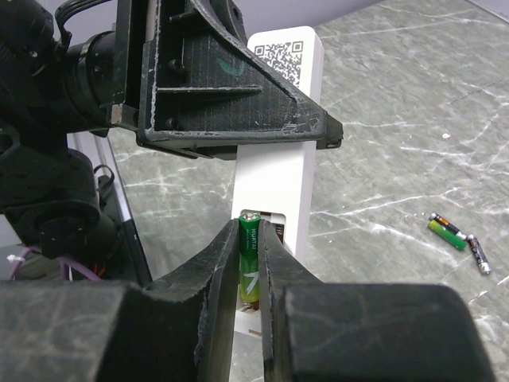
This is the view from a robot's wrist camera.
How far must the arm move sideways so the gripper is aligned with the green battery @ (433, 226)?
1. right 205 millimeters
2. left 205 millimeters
1
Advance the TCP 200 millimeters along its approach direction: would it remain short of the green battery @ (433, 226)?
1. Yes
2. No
2
